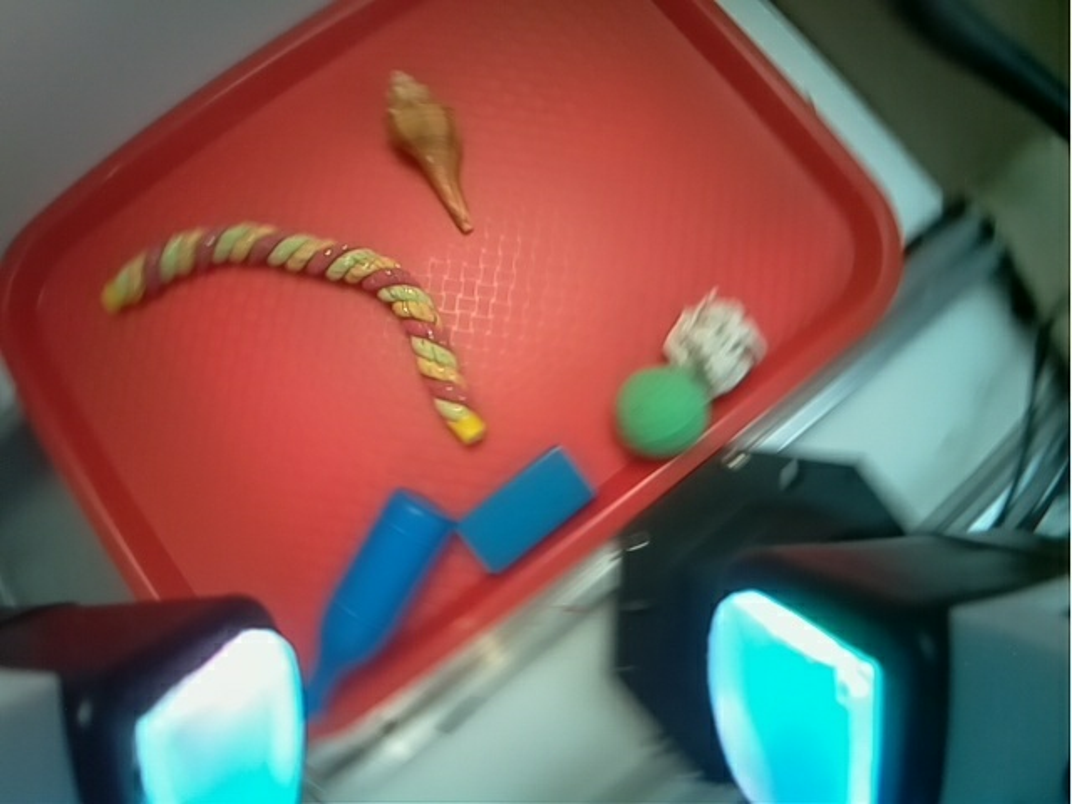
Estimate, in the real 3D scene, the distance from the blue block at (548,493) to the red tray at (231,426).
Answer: About 16 centimeters
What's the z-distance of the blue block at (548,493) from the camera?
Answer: About 25 centimeters
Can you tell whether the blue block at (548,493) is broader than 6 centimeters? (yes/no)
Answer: No
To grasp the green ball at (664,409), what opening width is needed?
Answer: About 4 centimeters
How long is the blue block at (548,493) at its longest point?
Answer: About 6 centimeters
